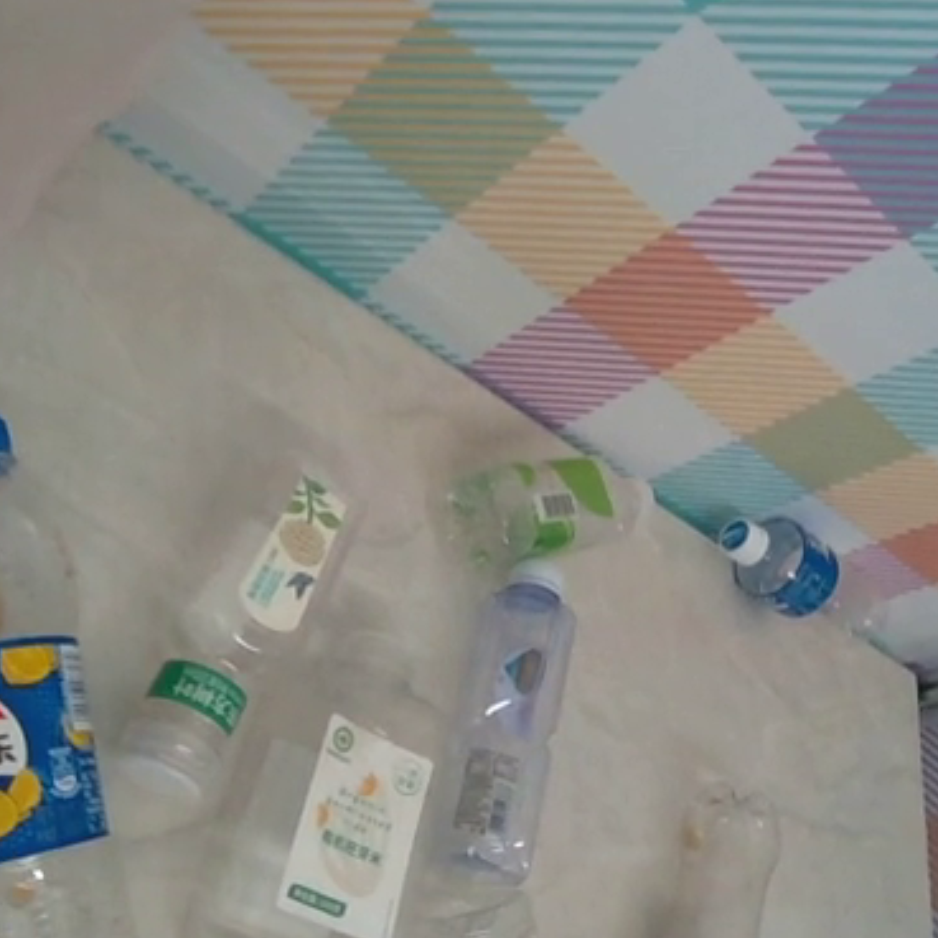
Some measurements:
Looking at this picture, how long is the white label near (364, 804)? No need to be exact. 85 mm
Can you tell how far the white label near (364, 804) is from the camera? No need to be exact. 445 mm
